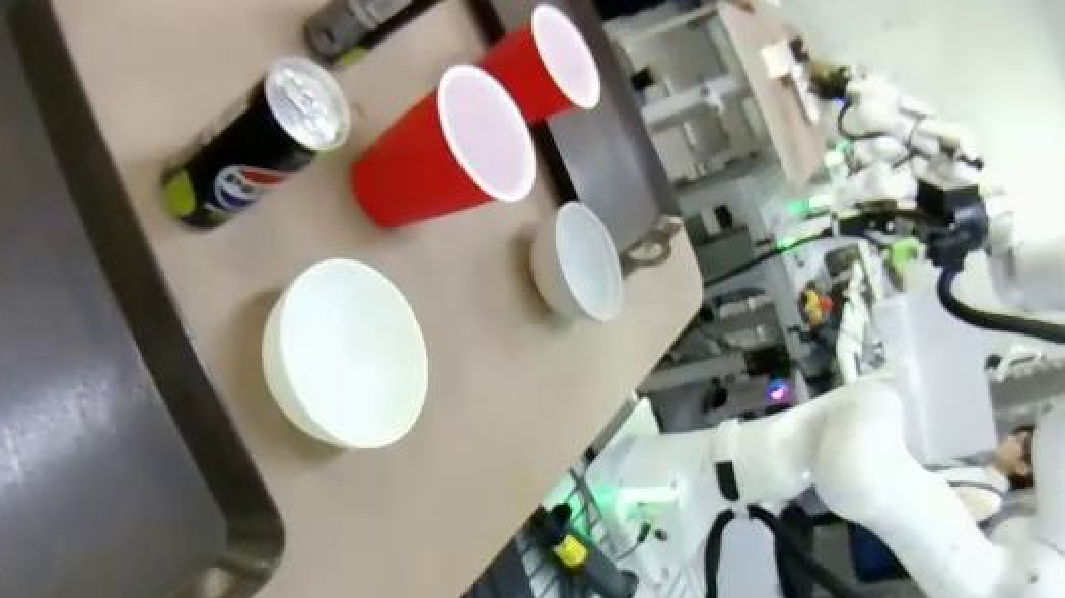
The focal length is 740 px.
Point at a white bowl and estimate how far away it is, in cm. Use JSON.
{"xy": [343, 337], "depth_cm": 45.1}
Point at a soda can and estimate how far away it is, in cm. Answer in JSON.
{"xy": [293, 116], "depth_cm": 33.9}
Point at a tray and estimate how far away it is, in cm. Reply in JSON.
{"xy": [31, 505], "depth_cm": 31.0}
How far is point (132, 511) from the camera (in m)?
0.36
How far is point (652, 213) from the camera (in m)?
0.91
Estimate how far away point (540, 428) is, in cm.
69.5
